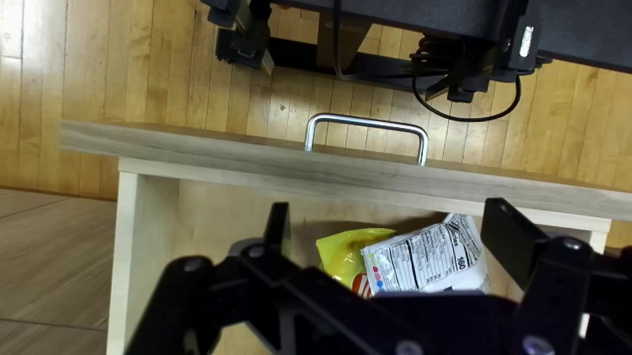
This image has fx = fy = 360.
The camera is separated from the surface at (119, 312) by 28.0 centimetres.
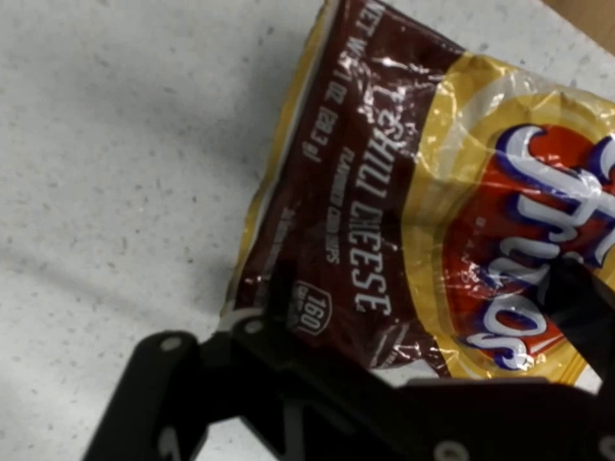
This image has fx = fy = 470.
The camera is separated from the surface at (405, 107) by 13.0 centimetres.
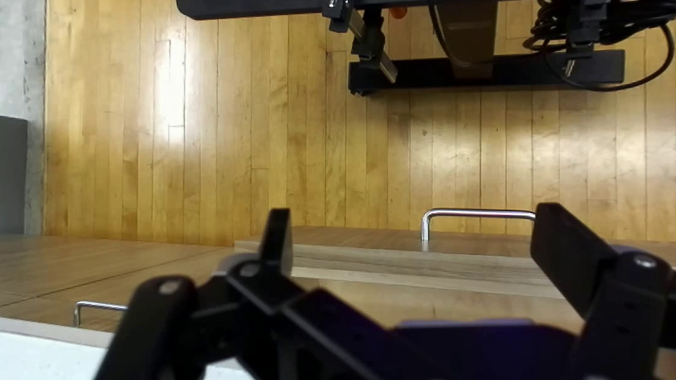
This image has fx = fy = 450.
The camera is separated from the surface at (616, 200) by 101.0 centimetres.
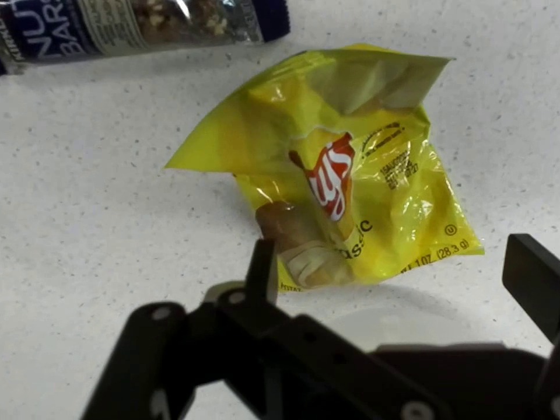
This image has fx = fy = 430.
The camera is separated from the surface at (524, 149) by 22.3 centimetres.
